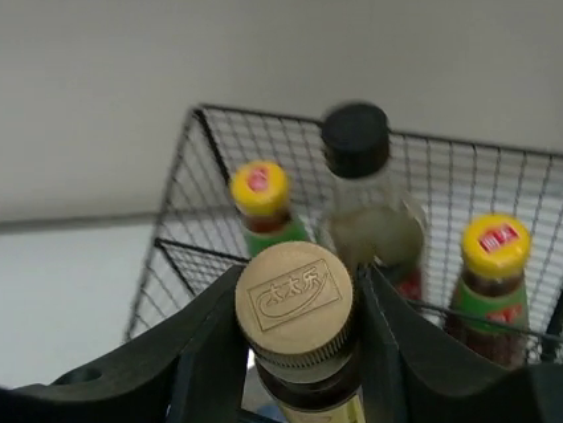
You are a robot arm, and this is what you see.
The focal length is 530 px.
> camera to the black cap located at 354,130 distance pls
23.0 cm.
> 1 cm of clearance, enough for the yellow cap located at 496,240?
Nope.
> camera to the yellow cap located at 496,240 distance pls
25.4 cm.
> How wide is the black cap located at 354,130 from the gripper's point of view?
2.8 cm.
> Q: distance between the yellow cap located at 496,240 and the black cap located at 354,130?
8.9 cm.
